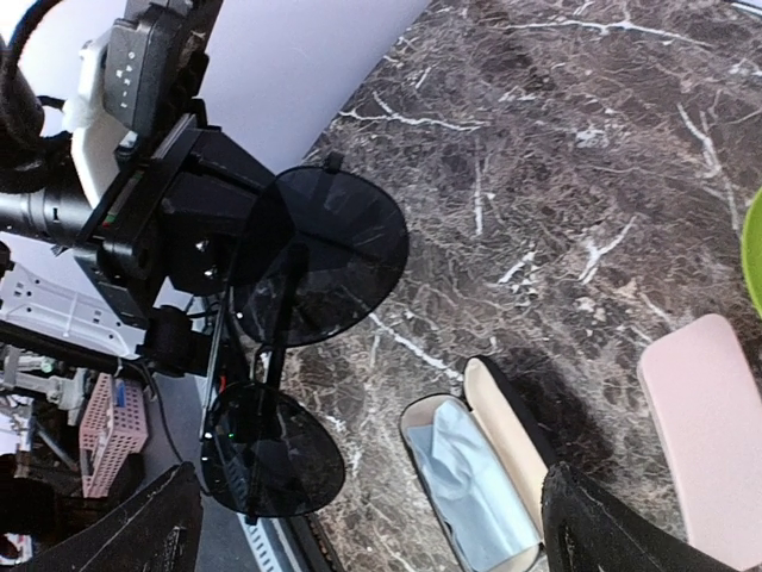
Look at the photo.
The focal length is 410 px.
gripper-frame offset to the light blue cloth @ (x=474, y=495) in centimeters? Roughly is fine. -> 8 cm right, 17 cm down and 12 cm forward.
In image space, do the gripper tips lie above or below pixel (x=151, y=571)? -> Above.
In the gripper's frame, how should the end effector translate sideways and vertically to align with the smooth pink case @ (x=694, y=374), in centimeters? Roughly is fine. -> 20 cm right and 4 cm down.
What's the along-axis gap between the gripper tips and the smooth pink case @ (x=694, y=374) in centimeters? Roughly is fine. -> 9 cm.
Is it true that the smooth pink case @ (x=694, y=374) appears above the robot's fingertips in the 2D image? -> Yes.
